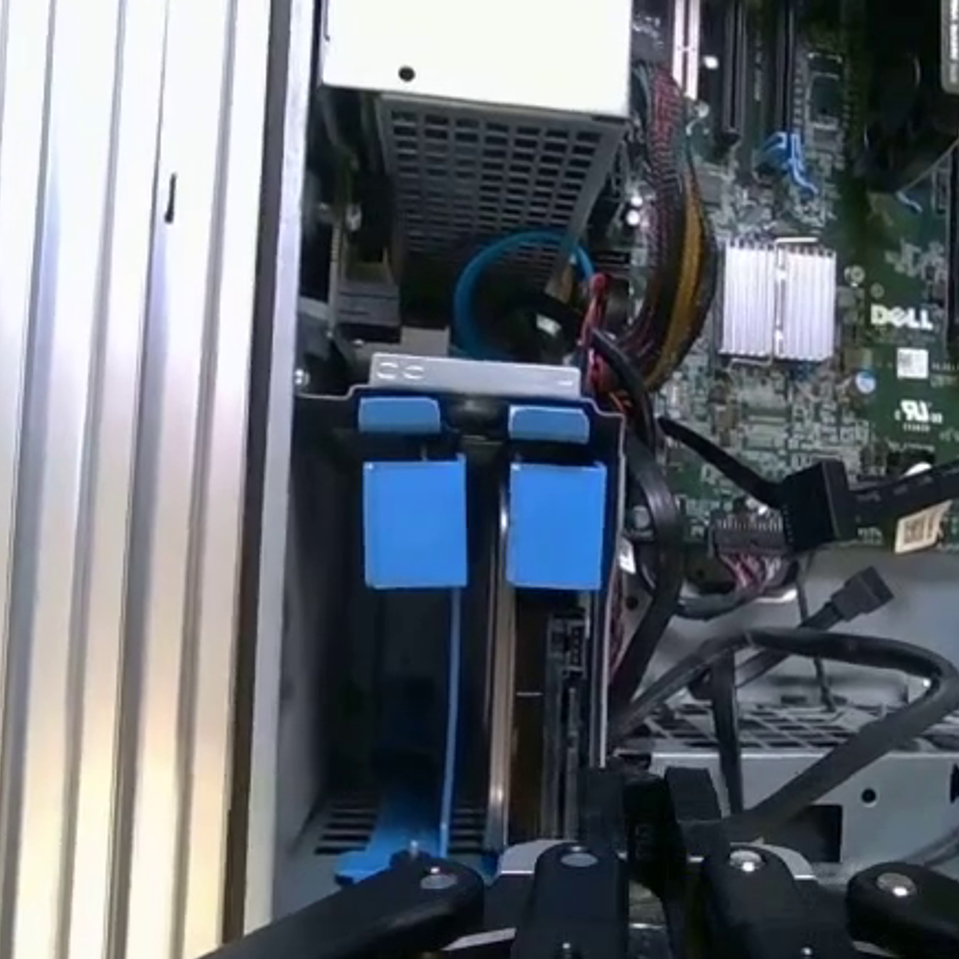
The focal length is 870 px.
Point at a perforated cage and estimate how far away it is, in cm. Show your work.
Location: (480, 174)
Edges: (390, 177), (595, 201)
Apparent size = sqrt((595 - 390)^2 + (201 - 177)^2) = 206 px
Real size ≈ 5.0 cm
Distance = focal length * real size / apparent size = 870 * 5.0 / 206 = 21.1 cm
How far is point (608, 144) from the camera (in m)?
0.187
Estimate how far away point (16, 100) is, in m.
0.317
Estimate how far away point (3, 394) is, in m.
0.312
